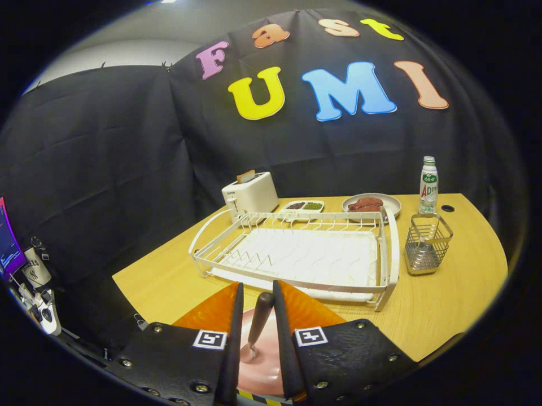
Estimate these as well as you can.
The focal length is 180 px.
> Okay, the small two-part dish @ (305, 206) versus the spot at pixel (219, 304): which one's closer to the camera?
the spot at pixel (219, 304)
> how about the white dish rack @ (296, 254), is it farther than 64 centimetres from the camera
no
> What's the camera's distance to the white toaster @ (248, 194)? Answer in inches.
~23.5 inches
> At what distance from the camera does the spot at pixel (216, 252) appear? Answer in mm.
~481 millimetres
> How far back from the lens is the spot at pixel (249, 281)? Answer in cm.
~32.8 centimetres
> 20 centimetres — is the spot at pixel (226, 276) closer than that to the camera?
no
